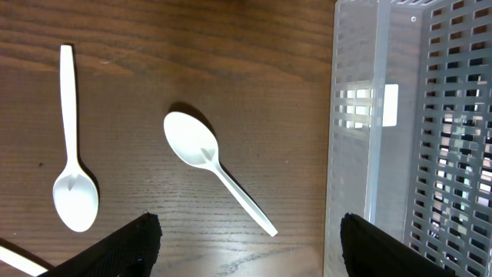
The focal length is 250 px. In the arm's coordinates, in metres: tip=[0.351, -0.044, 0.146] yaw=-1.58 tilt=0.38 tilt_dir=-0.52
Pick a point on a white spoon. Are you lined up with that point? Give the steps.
White spoon: at (192, 141)
Spot straight below the gripper: (216, 155)
Offset right in the picture: about -0.022 m
Offset up in the picture: about 0.014 m
Picture right, in the arm's axes = (cos(yaw), sin(yaw)) = (cos(-1.58), sin(-1.58)) = (-0.009, -1.000)
Picture up, in the arm's axes = (-sin(yaw), cos(yaw)) = (1.000, -0.009)
Move = offset right * picture right + offset up * picture up = -0.022 * (-0.009, -1.000) + 0.014 * (1.000, -0.009) = (0.014, 0.022) m
Goal = tip + move = (0.351, -0.044) + (0.014, 0.022) = (0.365, -0.022) m
Length of the move = sqrt(0.014^2 + 0.022^2) = 0.026 m
Lined up (within 0.02 m)? 0.026 >= 0.02, so no
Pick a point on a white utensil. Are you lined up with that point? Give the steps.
White utensil: at (12, 258)
Spot straight below the gripper: (216, 155)
Offset right in the picture: about -0.185 m
Offset up in the picture: about -0.094 m
Picture right, in the arm's axes = (cos(yaw), sin(yaw)) = (cos(-1.58), sin(-1.58)) = (-0.009, -1.000)
Picture up, in the arm's axes = (-sin(yaw), cos(yaw)) = (1.000, -0.009)
Move = offset right * picture right + offset up * picture up = -0.185 * (-0.009, -1.000) + (-0.094) * (1.000, -0.009) = (-0.092, 0.186) m
Goal = tip + move = (0.351, -0.044) + (-0.092, 0.186) = (0.259, 0.142) m
Length of the move = sqrt((-0.092)^2 + 0.186^2) = 0.208 m
Lined up (within 0.02 m)? 0.208 >= 0.02, so no
